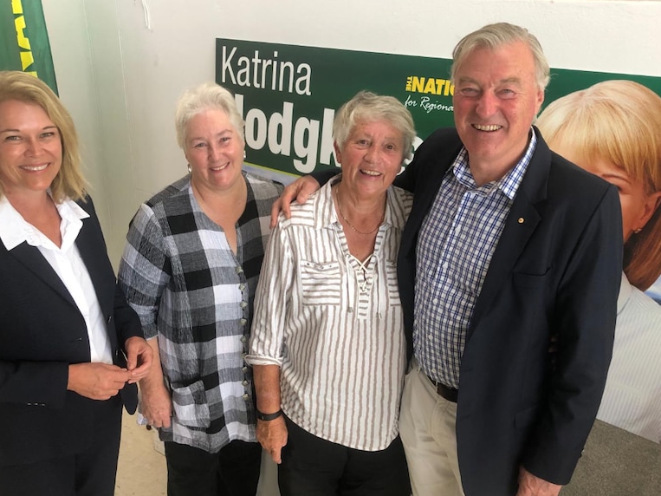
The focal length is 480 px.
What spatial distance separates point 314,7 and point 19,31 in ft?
5.22

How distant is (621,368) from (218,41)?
2.28 meters

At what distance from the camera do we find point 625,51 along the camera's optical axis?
57.9 inches

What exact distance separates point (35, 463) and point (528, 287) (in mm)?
1389

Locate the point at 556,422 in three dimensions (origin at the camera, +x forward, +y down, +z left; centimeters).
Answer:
(116, 42, -54)

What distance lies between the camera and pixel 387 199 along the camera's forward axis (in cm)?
144

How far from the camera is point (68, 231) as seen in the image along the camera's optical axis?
52.0 inches

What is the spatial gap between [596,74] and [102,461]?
1.98 m

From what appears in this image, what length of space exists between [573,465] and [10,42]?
10.1 feet

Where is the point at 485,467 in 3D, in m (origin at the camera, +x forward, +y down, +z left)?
(1.29, 0.59, -0.42)

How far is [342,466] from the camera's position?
1.50 m

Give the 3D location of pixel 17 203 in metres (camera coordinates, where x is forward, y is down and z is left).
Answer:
(1.26, -0.12, 0.83)

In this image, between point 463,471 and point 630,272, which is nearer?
point 463,471

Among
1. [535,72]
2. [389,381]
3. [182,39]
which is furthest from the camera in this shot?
[182,39]

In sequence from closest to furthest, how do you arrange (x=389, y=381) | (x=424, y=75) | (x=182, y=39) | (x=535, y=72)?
(x=535, y=72) → (x=389, y=381) → (x=424, y=75) → (x=182, y=39)

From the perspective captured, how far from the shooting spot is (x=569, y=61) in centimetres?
156

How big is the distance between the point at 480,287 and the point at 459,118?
1.37 feet

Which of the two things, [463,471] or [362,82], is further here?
[362,82]

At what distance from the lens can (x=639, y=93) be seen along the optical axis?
1.48 meters

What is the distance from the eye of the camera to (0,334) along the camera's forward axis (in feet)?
3.97

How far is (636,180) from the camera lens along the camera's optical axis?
1.55 m

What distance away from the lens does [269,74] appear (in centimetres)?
228

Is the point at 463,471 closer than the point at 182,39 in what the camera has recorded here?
Yes
